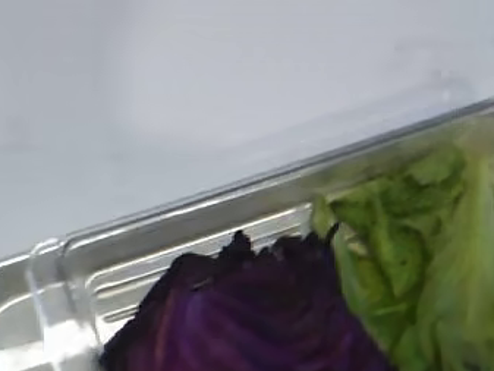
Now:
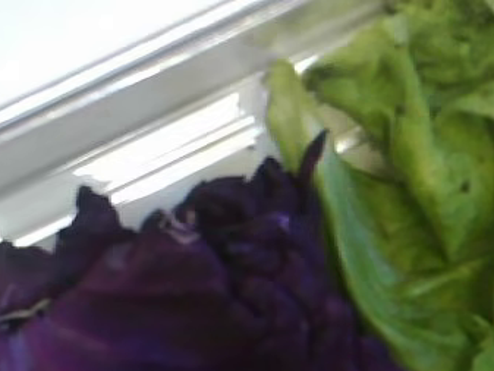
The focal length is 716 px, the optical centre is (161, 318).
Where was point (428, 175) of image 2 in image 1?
[386, 252]
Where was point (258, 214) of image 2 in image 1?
[308, 251]
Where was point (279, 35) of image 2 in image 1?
[319, 184]
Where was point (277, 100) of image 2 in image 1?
[316, 213]
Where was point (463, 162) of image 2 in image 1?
[403, 251]
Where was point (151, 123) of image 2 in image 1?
[252, 218]
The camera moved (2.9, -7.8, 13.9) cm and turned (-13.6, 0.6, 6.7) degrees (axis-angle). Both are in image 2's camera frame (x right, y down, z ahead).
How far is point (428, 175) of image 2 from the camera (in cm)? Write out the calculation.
In image 1: (386, 252)
Lens distortion: small
Corrected for the turn = (386, 252) rotated by (13.6, -0.6, -6.7) degrees = (370, 47)
Disparity in y = 47 − 175 = -128 px
Pixels from centre = 47 − 318 = -271 px
Depth = (focal length × move down − pixels from centre × move ahead) / disparity = (716 × (-7.8) − (-271) × 13.9) / (-128) = (-5584.8 − (-3766.9)) / (-128) = -1817.9 / (-128) = 14.2 cm
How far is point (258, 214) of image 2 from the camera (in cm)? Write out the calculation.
In image 1: (308, 251)
Lens distortion: small
Corrected for the turn = (308, 251) rotated by (13.6, -0.6, -6.7) degrees = (289, 55)
Disparity in y = 55 − 214 = -159 px
Pixels from centre = 55 − 318 = -263 px
Depth = (focal length × move down − pixels from centre × move ahead) / disparity = (716 × (-7.8) − (-263) × 13.9) / (-159) = (-5584.8 − (-3655.7)) / (-159) = -1929.1 / (-159) = 12.1 cm
